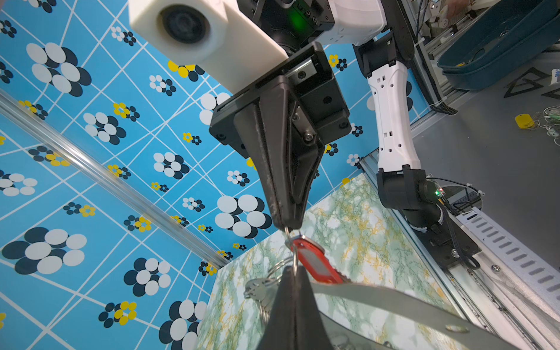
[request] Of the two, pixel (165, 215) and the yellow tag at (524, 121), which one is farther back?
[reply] pixel (165, 215)
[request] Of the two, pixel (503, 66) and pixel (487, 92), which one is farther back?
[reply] pixel (487, 92)
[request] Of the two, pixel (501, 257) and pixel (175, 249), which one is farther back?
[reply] pixel (175, 249)
